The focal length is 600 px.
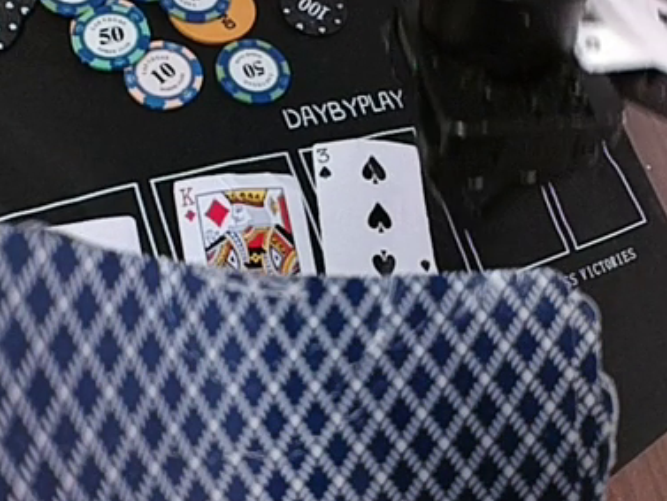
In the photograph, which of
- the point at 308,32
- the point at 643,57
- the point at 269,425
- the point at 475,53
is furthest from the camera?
the point at 308,32

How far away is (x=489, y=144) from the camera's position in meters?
0.18

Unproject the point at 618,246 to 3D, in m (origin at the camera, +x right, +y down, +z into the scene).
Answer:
(0.186, -0.004, 0.362)

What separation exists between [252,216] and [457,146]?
12.1 centimetres

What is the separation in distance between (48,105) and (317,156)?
0.441 ft

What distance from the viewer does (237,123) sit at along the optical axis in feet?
0.95

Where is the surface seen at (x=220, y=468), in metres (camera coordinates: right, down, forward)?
(-0.010, 0.019, 0.049)

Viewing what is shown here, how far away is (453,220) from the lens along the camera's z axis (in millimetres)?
319

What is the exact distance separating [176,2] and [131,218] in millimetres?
123

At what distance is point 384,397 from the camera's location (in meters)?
0.05

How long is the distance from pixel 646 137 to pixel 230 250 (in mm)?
348

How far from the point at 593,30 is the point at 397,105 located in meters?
0.14

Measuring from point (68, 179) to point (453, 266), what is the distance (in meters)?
0.20

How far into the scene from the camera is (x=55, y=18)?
266 millimetres

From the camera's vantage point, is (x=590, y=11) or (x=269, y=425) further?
(x=590, y=11)

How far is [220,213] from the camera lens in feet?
0.89

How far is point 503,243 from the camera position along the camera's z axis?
12.91 inches

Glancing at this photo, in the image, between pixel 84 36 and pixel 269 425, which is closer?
pixel 269 425

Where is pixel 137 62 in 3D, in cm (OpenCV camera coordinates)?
(-9.7, -9.3, 27.6)

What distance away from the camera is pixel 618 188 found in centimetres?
37.9

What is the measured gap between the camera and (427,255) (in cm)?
30.5

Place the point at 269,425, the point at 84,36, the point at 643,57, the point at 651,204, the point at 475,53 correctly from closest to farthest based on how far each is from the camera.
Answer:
the point at 269,425 < the point at 475,53 < the point at 643,57 < the point at 84,36 < the point at 651,204

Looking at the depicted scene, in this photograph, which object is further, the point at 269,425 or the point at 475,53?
the point at 475,53
